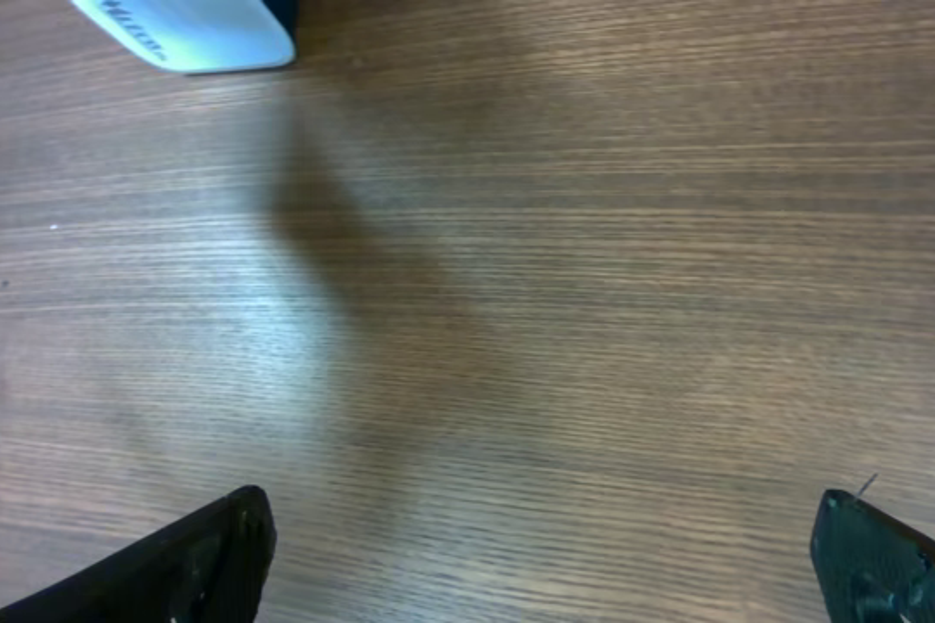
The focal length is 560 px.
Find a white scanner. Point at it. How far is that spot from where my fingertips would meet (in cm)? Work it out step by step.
Where the fingertips would meet: at (542, 516), depth ≈ 9.5 cm
White scanner: at (186, 32), depth ≈ 24.3 cm
Forward = object depth - fingertip depth = 24.3 - 9.5 = 14.8 cm
Right of the fingertips ≈ -15.6 cm
Down from the fingertips ≈ -15.7 cm
Total distance = √(forward² + right² + down²) = √(14.8² + (-15.6)² + (-15.7)²) = 26.6 cm
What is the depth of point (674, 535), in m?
0.196
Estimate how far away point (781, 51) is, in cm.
20.8
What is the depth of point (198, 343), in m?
0.259
